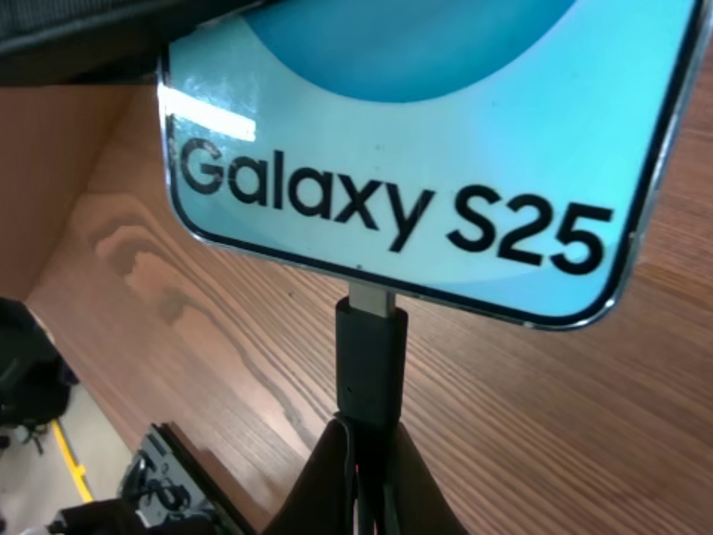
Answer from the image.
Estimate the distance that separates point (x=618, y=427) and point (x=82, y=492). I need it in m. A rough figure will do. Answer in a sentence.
The distance from point (x=618, y=427) to point (x=82, y=492) is 2.14 meters.

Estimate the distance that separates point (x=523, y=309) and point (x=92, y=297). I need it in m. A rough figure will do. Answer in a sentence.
The distance from point (x=523, y=309) to point (x=92, y=297) is 0.71 meters.

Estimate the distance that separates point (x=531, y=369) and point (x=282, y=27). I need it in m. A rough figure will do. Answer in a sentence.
The distance from point (x=531, y=369) to point (x=282, y=27) is 0.33 meters.

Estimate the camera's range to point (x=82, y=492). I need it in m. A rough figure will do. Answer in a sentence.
Looking through the camera, point (x=82, y=492) is about 1.88 meters away.

